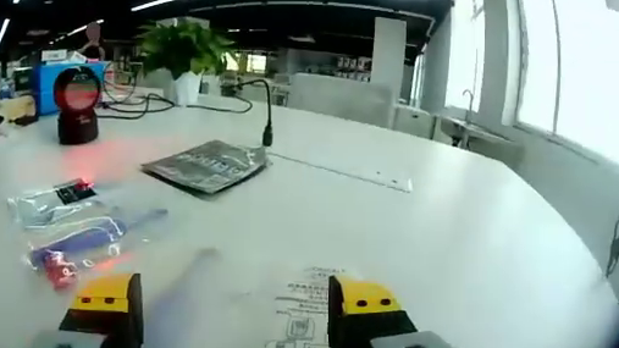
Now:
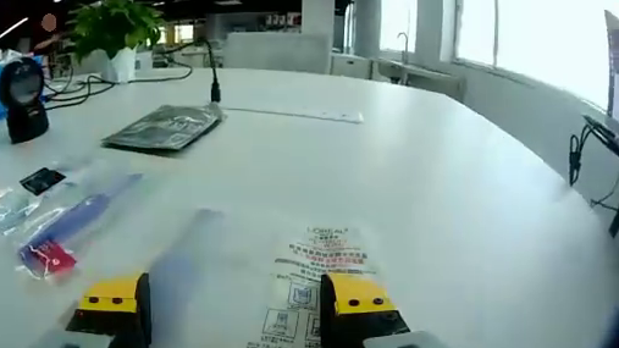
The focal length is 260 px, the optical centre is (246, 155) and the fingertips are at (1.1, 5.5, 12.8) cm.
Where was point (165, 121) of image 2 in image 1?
[209, 159]
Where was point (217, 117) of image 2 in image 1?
[262, 164]
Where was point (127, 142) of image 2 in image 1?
[165, 173]
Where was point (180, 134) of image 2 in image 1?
[219, 176]
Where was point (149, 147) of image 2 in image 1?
[184, 184]
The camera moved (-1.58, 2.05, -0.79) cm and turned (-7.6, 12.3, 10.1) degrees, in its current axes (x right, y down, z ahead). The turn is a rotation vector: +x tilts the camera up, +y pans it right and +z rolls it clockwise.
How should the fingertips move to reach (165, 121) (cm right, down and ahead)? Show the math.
Same point in image 1: (209, 159)
Lens distortion: too large to triangulate
Depth by eye ≈ 33.5 cm
Right of the camera ≈ -10.8 cm
Down from the camera ≈ -4.5 cm
Offset = (right, down, depth) − fingertips = (-10.8, -4.5, 33.5) − (1.1, 5.5, 12.8) = (-11.9, -10.0, 20.7) cm
If I closed now, would that point be between the fingertips? no
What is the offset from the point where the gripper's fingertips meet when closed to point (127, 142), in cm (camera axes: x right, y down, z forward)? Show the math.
Same point in image 1: (165, 173)
Lens distortion: too large to triangulate
Depth by eye ≈ 27.9 cm
Right of the camera ≈ -13.7 cm
Down from the camera ≈ -1.5 cm
Offset = (right, down, depth) − fingertips = (-13.7, -1.5, 27.9) − (1.1, 5.5, 12.8) = (-14.8, -7.0, 15.1) cm
If I closed now, would that point be between the fingertips? no
